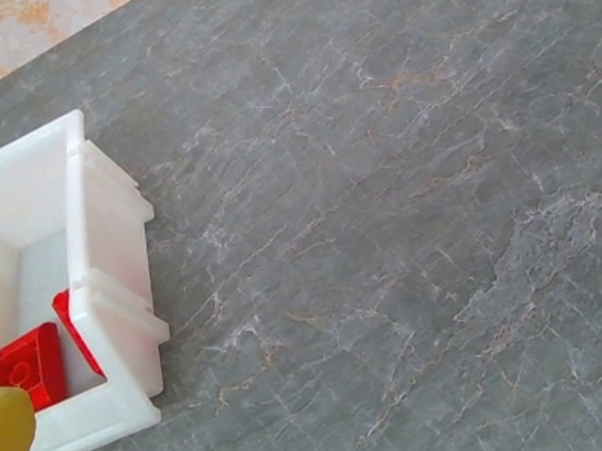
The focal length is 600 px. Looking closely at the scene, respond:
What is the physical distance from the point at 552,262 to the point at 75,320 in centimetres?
22.7

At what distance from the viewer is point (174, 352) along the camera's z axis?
0.345m

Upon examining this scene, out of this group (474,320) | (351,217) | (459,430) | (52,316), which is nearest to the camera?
(459,430)

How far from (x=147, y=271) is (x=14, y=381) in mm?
94

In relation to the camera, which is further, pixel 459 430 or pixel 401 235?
pixel 401 235

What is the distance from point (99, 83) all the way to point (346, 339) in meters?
0.330

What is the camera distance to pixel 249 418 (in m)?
0.308

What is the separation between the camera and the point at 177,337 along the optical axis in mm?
350

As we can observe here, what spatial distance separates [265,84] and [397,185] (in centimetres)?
13.9

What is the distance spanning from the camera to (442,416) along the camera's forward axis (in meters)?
0.271

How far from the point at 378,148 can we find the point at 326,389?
14.4 cm

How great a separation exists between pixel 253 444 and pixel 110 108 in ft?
0.985

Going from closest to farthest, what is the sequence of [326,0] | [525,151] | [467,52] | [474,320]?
1. [474,320]
2. [525,151]
3. [467,52]
4. [326,0]

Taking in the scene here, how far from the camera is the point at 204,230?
38.0 cm

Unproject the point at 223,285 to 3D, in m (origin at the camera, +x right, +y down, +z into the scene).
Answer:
(-0.045, 0.035, 0.354)

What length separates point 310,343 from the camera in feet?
1.032

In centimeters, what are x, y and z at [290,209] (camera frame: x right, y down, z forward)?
(-0.6, -1.0, 36.1)

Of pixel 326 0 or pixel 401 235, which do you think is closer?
pixel 401 235

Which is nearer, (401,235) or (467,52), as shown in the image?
(401,235)

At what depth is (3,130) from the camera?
0.527 metres

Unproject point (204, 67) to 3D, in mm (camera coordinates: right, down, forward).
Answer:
(-74, -122, 460)

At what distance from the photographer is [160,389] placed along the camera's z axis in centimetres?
33.4

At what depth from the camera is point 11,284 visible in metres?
0.411
